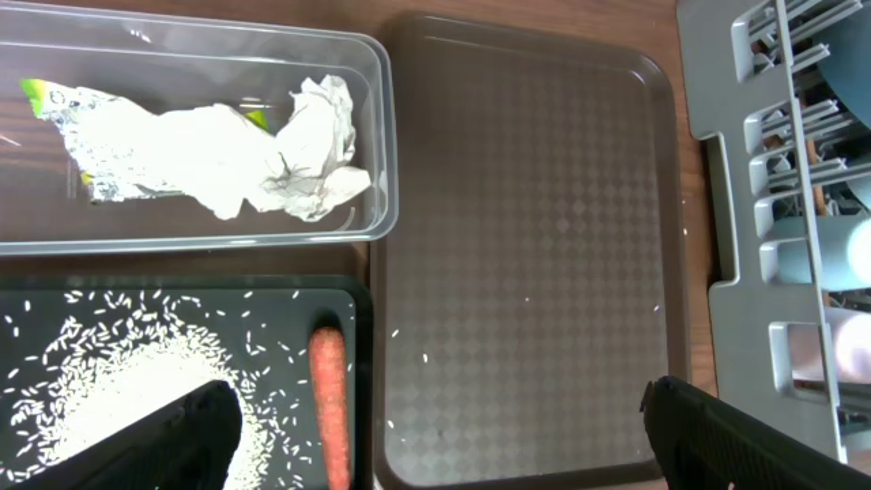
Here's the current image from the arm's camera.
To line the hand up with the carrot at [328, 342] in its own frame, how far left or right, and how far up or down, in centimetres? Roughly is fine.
8 centimetres to the left, then 13 centimetres down
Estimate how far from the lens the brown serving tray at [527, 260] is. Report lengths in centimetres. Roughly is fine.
40 centimetres
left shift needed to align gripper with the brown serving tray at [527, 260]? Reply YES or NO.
NO
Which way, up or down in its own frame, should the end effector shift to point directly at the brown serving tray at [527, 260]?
down
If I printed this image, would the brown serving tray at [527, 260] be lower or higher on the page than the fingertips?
higher
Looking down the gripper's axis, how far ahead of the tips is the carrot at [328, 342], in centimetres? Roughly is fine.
19 centimetres
